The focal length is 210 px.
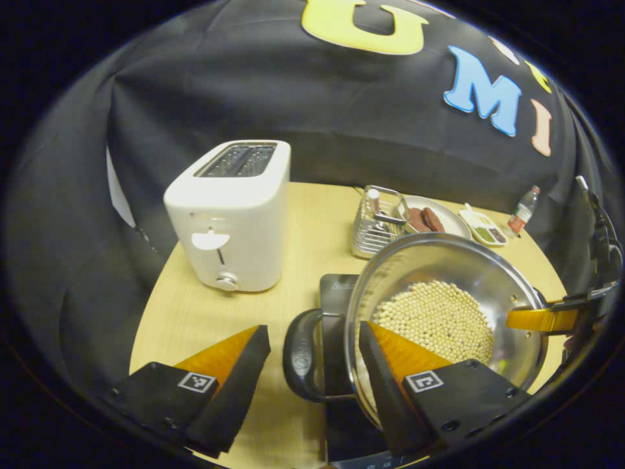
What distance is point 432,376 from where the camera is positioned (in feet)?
0.202

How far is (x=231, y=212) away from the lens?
0.190m

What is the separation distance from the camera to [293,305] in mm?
288

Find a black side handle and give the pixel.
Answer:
(300, 355)

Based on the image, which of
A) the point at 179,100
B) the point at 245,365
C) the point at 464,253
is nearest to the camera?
the point at 245,365

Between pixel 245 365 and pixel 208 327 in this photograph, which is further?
pixel 208 327

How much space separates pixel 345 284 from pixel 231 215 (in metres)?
0.169

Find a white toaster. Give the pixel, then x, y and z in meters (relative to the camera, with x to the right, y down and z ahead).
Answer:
(234, 215), at (-0.076, -0.021, 0.192)

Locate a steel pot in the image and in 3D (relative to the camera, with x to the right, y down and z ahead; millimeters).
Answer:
(415,267), at (130, 47, 237)

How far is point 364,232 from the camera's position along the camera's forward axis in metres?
0.377

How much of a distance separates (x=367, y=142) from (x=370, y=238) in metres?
0.299

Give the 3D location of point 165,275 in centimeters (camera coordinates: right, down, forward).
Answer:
(-26.1, 8.1, 29.6)

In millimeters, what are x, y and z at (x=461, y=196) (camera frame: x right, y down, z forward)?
(526, -155, 585)

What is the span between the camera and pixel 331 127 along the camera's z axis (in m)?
0.451

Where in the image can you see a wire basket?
(372,221)

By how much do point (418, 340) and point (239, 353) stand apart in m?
0.189

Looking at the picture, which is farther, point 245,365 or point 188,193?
point 188,193

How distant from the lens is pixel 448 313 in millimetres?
209

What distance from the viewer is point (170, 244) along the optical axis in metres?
0.713

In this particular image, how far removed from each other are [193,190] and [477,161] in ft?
2.531

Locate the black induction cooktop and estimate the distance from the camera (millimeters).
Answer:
(334, 289), 254 millimeters

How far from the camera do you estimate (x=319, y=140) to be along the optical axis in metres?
0.476
